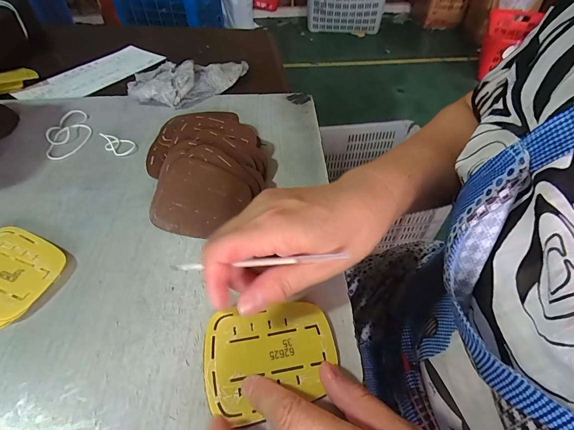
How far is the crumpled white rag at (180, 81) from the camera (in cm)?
44.5
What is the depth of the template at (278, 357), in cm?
21.1
